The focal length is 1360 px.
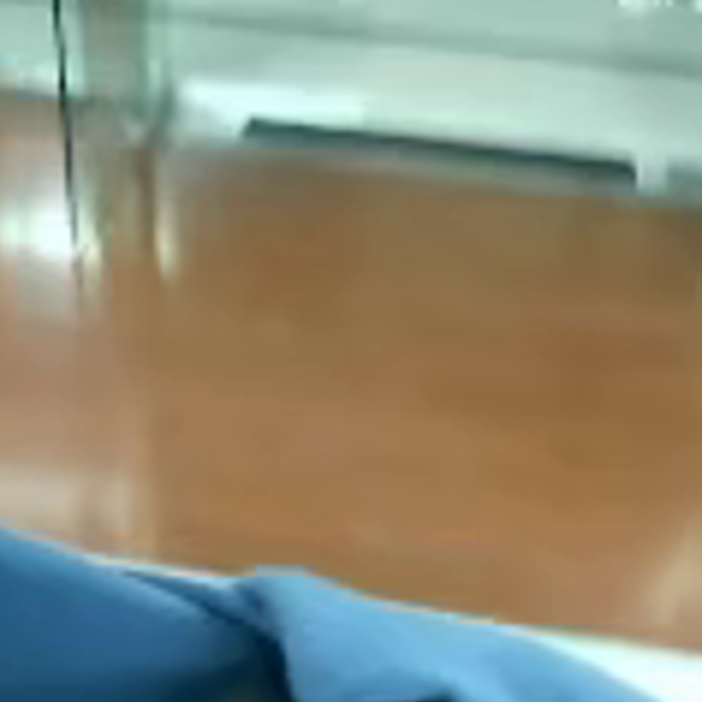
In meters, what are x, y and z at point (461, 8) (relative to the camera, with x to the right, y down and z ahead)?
(0.105, -0.328, 1.328)

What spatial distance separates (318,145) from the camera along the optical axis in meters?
1.435

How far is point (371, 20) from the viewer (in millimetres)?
1352

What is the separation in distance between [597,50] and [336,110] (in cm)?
26.9

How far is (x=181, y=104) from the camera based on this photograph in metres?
1.441

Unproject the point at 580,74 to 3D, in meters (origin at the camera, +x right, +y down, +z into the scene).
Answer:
(0.222, -0.268, 1.343)

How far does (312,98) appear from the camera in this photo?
1.412m

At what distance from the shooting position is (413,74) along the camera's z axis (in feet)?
4.516

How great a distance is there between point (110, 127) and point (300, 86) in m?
0.203

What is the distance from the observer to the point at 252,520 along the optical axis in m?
0.977

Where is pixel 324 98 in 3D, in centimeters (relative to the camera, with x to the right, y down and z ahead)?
(-2.8, -25.9, 141.0)

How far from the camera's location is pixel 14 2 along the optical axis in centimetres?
137.7

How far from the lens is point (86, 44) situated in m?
1.364

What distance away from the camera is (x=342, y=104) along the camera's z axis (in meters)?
1.410
